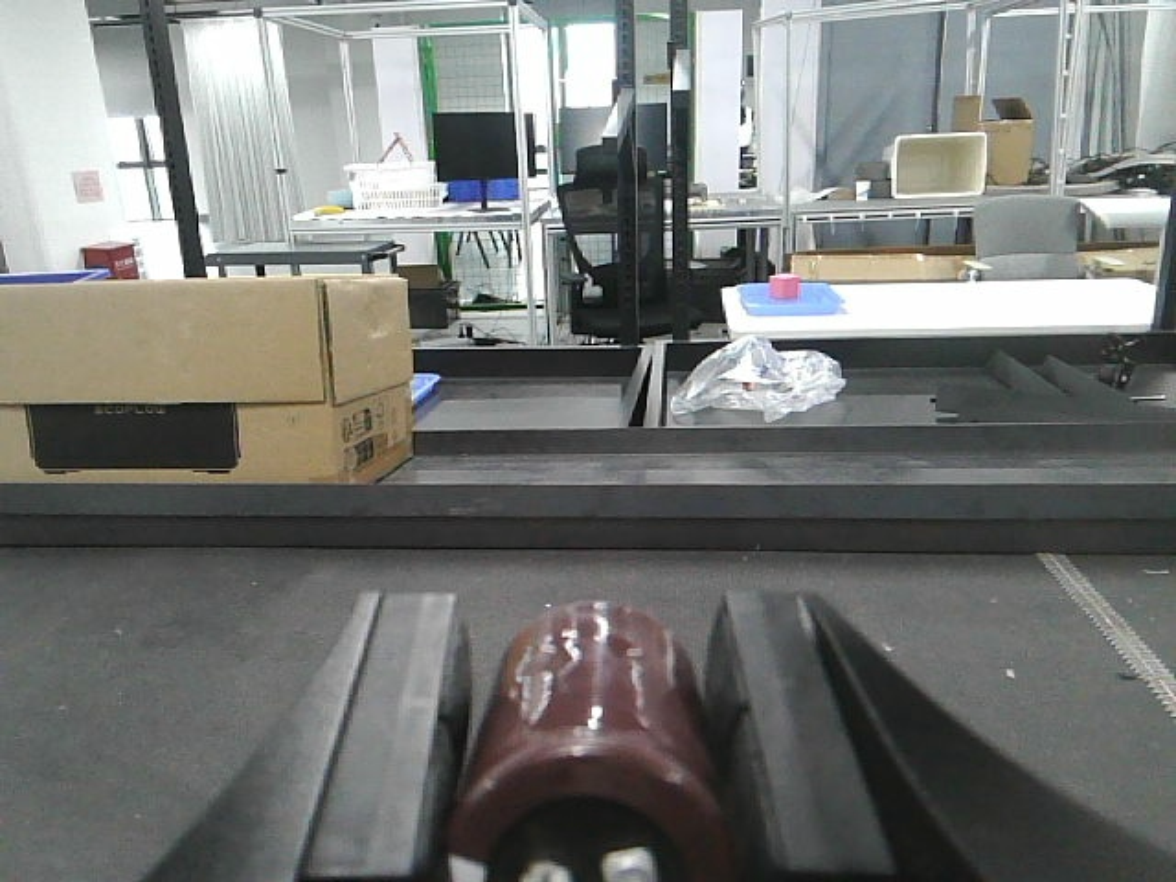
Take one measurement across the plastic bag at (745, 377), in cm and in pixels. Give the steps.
Actual size ≈ 25.8 cm
Edges: (692, 373), (842, 385)
Apparent size = √((842 − 692)² + (385 − 373)²) = 150 px
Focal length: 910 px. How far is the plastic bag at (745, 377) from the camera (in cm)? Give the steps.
Distance = focal length × actual size ÷ apparent size = 910 × 25.8 ÷ 150 = 156.5 cm
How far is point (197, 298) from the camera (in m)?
0.945
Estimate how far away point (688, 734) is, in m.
0.093
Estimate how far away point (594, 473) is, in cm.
109.7
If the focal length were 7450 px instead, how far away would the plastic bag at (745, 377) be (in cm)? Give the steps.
Distance = focal length × actual size ÷ apparent size = 7450 × 25.8 ÷ 150 = 1281.4 cm
